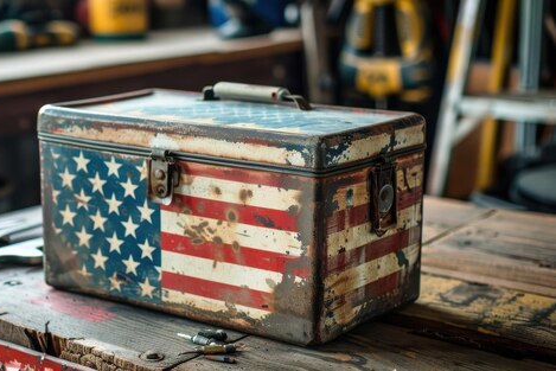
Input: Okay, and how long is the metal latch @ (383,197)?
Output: 8 cm
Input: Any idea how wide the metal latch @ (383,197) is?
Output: 3 cm
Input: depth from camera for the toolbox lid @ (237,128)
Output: 179 cm
